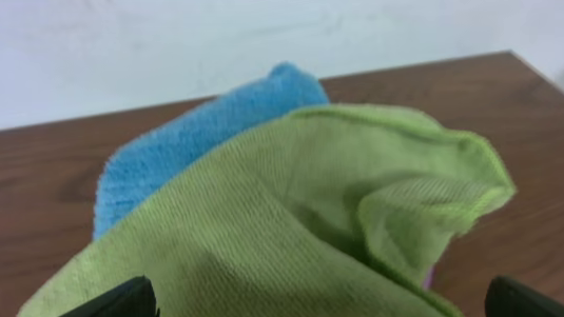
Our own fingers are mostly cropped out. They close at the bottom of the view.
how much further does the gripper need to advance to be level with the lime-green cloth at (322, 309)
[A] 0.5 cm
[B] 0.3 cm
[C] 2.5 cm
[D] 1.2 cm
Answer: [C] 2.5 cm
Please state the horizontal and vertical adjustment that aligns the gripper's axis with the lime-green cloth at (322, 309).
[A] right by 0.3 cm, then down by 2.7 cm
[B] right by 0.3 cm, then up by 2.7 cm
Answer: [A] right by 0.3 cm, then down by 2.7 cm
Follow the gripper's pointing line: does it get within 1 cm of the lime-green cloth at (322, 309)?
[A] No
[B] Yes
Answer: [A] No
